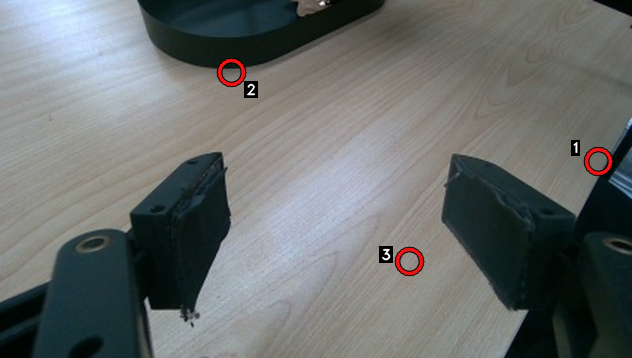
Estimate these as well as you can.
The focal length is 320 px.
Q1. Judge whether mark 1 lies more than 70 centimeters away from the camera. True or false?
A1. false

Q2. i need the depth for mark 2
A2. about 27.8 centimeters

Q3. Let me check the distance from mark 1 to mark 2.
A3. about 31.6 centimeters

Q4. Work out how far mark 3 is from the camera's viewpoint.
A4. about 19.6 centimeters

